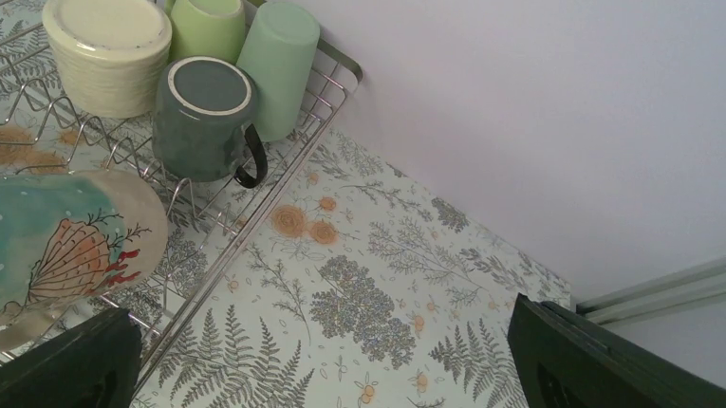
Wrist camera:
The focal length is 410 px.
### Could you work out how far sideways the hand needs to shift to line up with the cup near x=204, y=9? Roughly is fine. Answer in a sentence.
The left/right displacement of the cup near x=204, y=9 relative to the tool tip is 13 cm left.

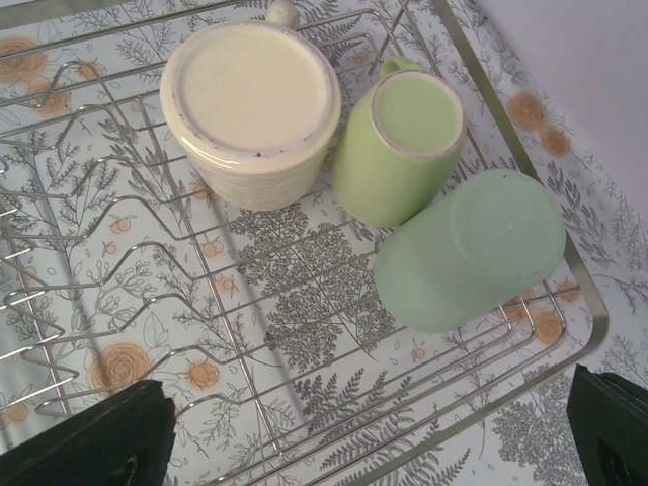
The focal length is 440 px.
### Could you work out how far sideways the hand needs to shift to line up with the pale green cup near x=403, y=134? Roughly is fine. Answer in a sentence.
The left/right displacement of the pale green cup near x=403, y=134 relative to the tool tip is 1 cm right.

